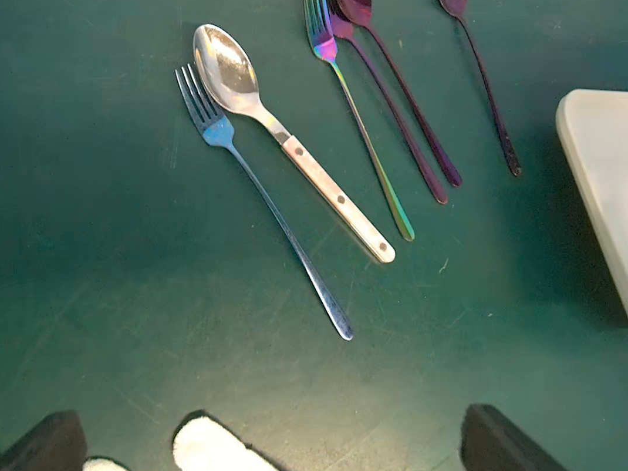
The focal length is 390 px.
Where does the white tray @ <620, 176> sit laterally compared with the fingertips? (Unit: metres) 0.279 m right
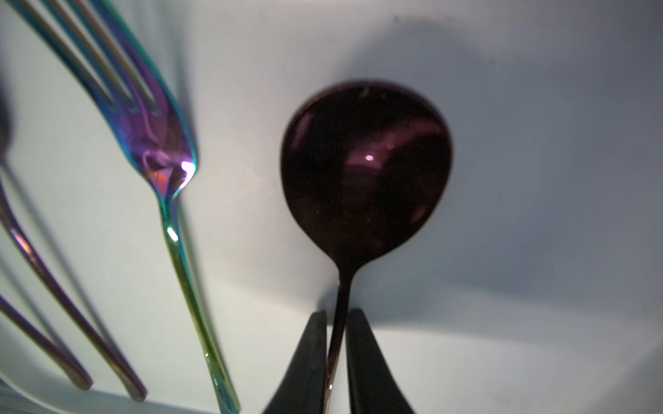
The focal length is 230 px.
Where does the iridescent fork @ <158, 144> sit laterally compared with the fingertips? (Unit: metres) 0.056 m left
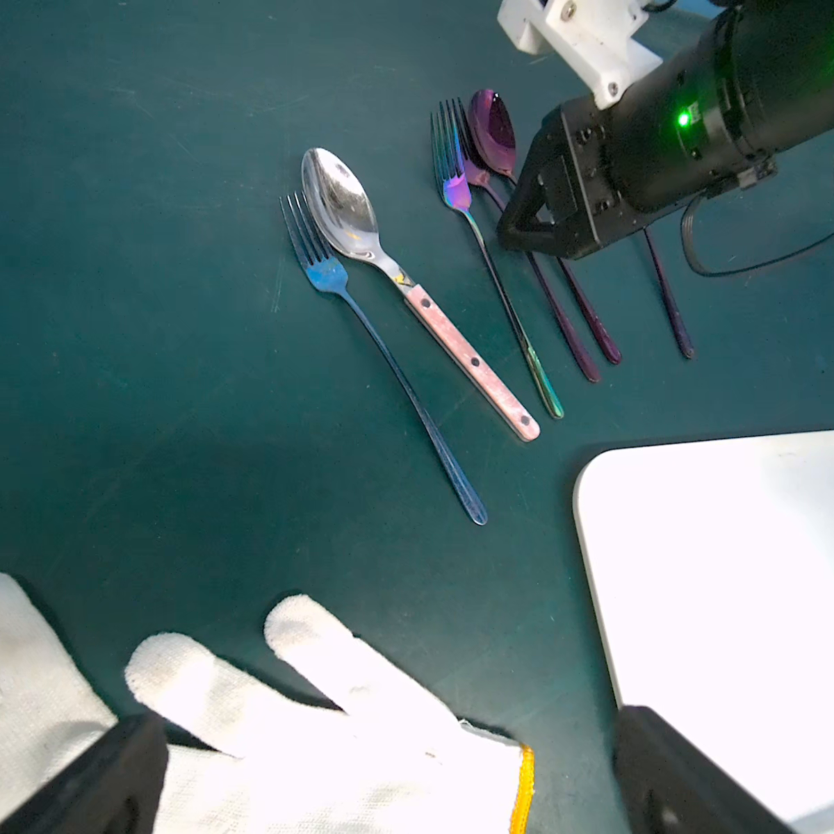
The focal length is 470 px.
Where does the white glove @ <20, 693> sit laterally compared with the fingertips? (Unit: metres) 0.151 m left
